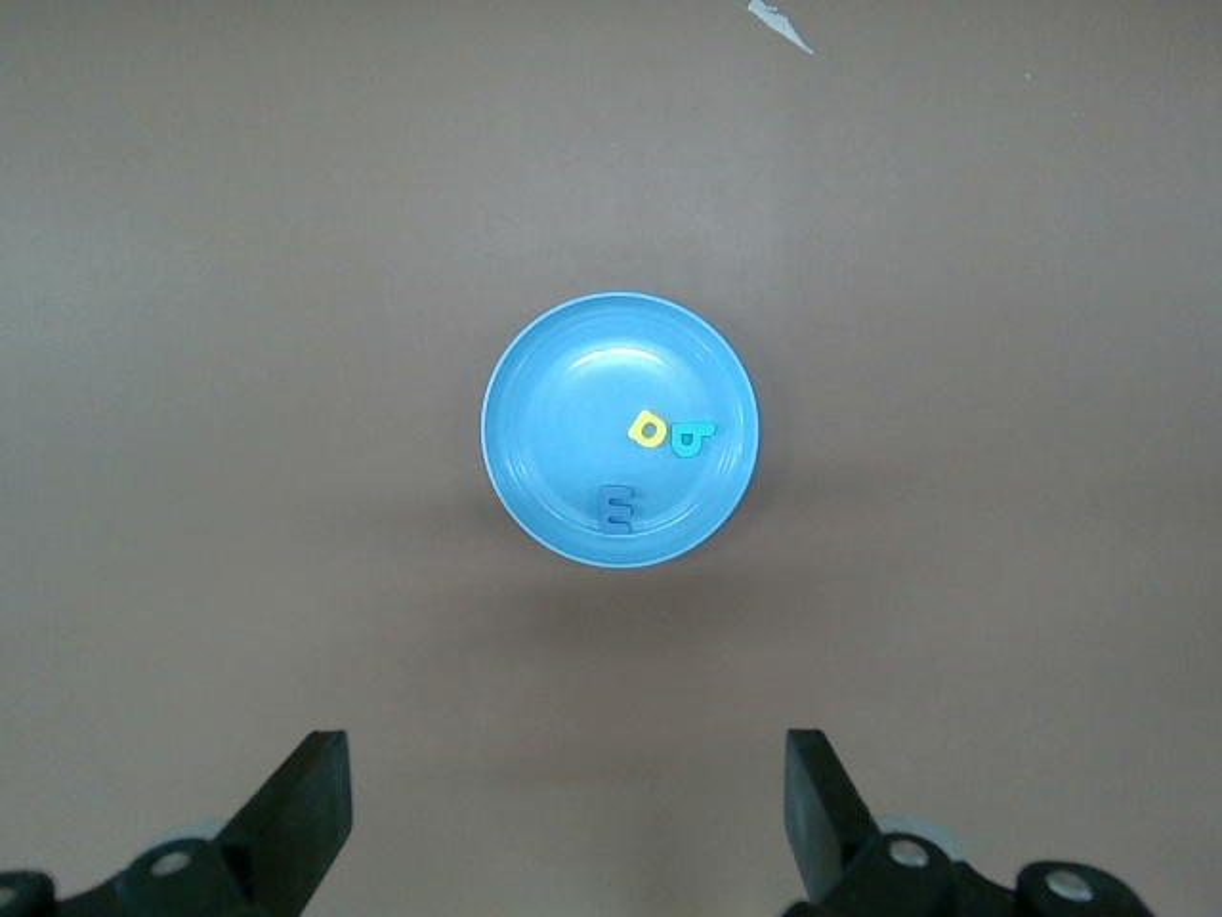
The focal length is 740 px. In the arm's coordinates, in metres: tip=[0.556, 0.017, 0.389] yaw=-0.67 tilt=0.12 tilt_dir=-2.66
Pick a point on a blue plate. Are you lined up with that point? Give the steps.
Blue plate: pixel (621, 419)
Where the gripper would land: (628, 446)
Offset right in the picture: about -0.006 m
Offset up in the picture: about 0.020 m
Picture right, in the arm's axes = (cos(yaw), sin(yaw)) = (cos(-0.67), sin(-0.67)) = (0.784, -0.621)
Picture up, in the arm's axes = (-sin(yaw), cos(yaw)) = (0.621, 0.784)
Move = offset right * picture right + offset up * picture up = -0.006 * (0.784, -0.621) + 0.020 * (0.621, 0.784) = (0.008, 0.019) m
Goal = tip + move = (0.556, 0.017) + (0.008, 0.019) = (0.564, 0.036) m
Length of the move = sqrt(0.008^2 + 0.019^2) = 0.021 m
Lined up (within 0.02 m)? 0.021 >= 0.02, so no
